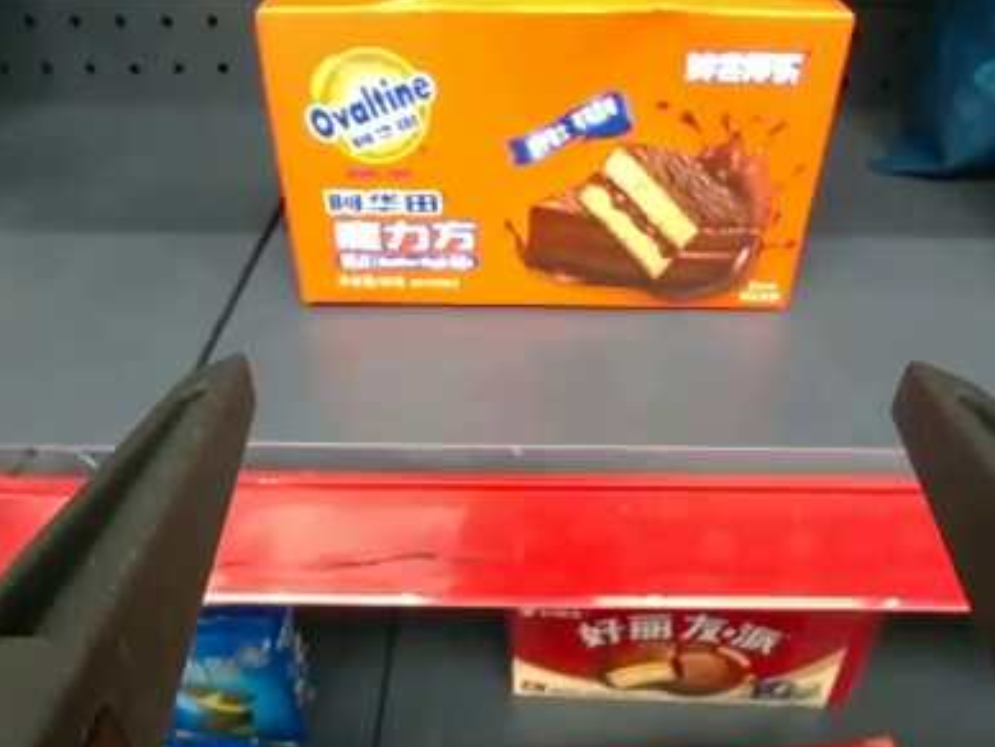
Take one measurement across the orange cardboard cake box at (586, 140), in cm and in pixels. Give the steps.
Physical size ≈ 18.8 cm
Opposite edges: (275, 137), (825, 144)
Size in pixels = √((825 - 275)² + (144 - 137)²) = 550 px
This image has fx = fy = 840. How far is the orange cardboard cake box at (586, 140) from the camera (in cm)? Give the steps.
Depth = focal length × physical size / size in pixels = 840 × 18.8 / 550 = 28.7 cm
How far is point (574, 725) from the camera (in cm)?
66.9
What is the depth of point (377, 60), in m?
0.275
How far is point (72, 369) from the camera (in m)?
0.292
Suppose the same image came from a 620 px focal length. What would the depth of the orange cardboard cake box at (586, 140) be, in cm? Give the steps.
Depth = focal length × physical size / size in pixels = 620 × 18.8 / 550 = 21.2 cm
